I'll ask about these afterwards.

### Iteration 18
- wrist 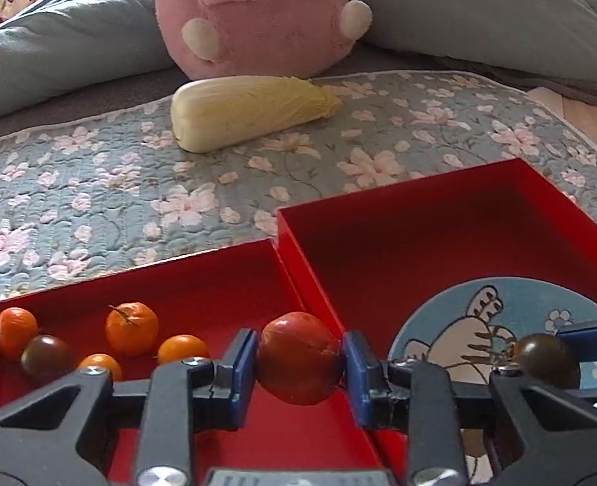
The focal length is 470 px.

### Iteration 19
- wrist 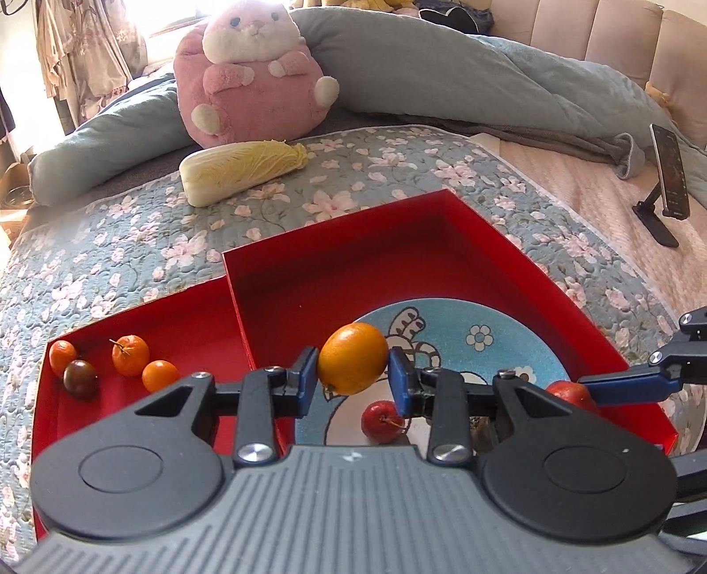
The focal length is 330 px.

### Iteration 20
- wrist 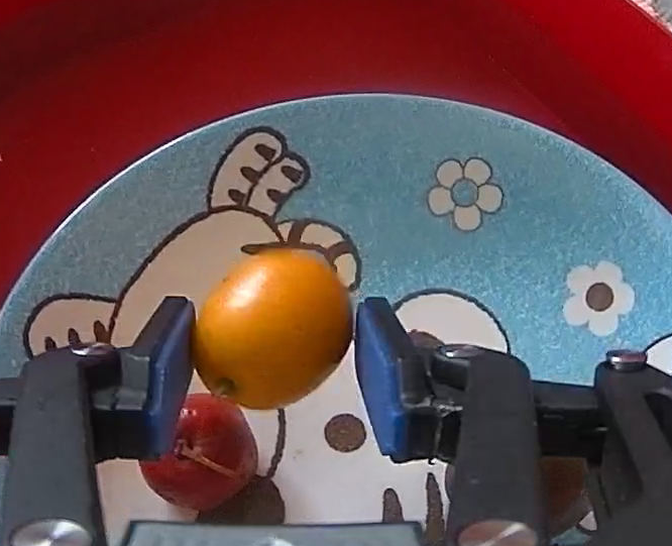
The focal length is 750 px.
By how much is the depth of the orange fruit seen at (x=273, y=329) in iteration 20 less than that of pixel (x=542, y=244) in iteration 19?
0.21 meters.
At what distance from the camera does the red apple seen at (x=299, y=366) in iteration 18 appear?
Roughly 0.14 meters.
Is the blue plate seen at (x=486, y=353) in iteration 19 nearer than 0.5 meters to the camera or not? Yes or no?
Yes.
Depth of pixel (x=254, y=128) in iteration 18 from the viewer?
Roughly 0.53 meters.
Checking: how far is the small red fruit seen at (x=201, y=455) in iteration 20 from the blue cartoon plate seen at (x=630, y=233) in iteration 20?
Roughly 0.13 meters.
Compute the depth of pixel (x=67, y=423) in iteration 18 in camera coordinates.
Roughly 0.07 meters.
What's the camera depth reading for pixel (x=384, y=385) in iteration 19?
Roughly 0.24 meters.
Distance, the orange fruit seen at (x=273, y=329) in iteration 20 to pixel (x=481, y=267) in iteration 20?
Roughly 0.10 meters.
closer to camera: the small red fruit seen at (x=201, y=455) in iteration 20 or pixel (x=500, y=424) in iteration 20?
Pixel (x=500, y=424) in iteration 20.
